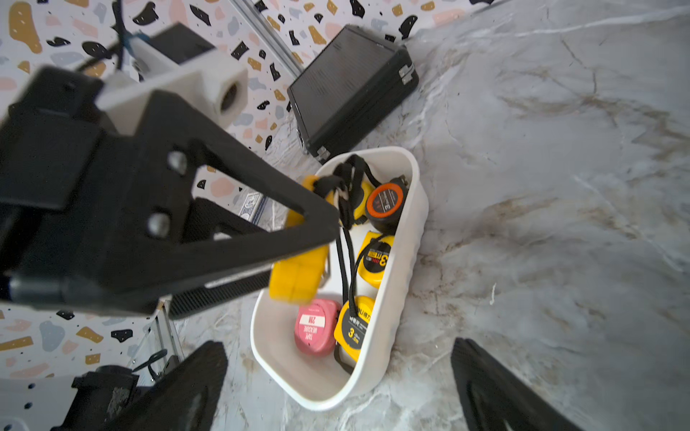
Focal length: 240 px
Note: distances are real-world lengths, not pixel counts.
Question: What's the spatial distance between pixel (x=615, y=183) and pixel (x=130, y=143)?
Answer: About 11.7 inches.

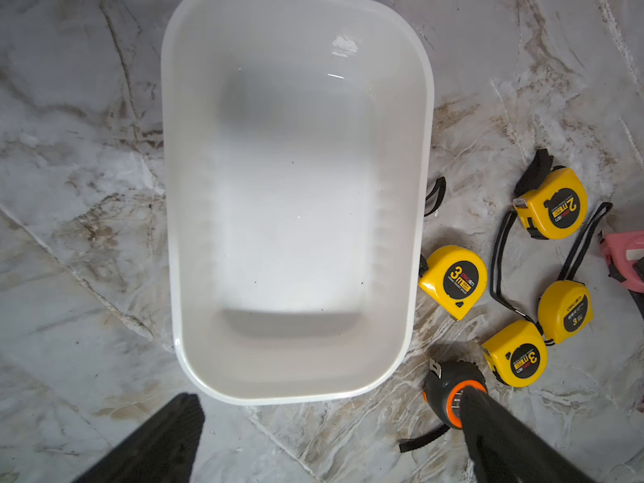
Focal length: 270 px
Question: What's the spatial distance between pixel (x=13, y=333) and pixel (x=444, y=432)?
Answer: About 15.9 inches.

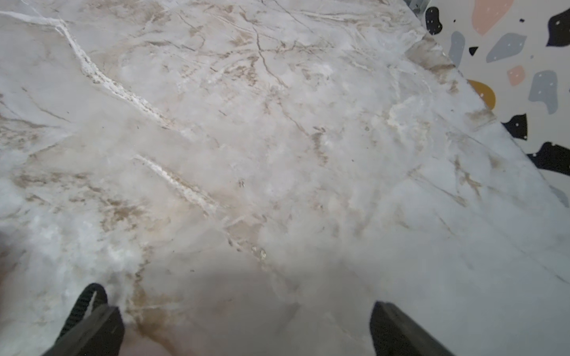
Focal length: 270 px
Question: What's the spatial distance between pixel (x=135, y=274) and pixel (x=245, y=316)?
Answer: About 2.4 inches.

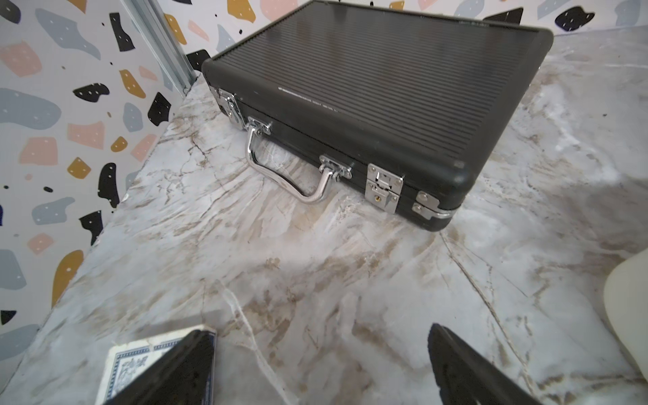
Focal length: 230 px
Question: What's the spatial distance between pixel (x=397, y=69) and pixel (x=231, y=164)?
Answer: About 7.6 inches.

